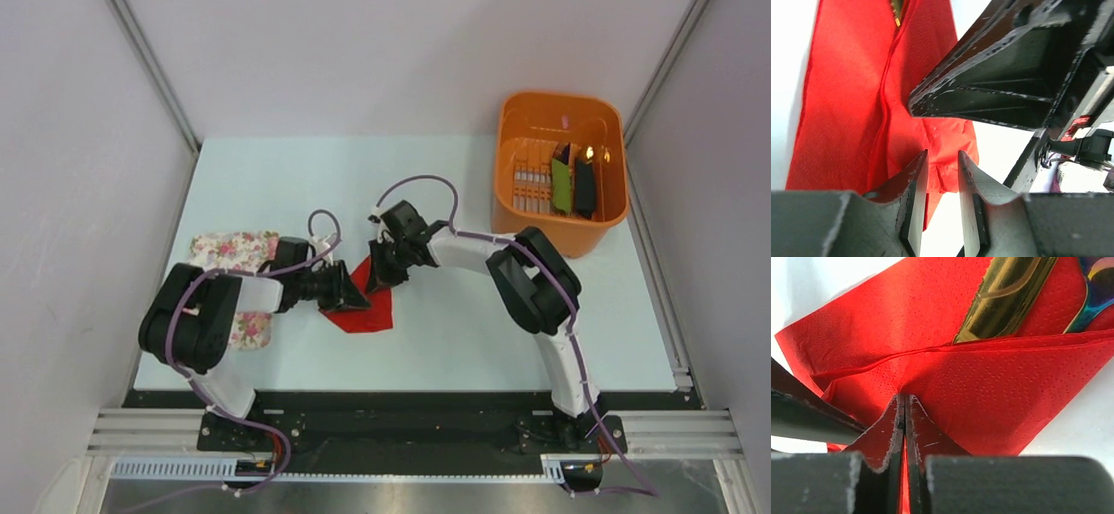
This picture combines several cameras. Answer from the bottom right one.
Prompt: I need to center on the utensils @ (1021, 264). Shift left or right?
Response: right

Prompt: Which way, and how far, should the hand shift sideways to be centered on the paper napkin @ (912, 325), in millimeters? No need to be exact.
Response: right by 3

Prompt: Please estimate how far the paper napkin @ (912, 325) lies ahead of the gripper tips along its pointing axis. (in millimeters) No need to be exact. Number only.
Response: 16

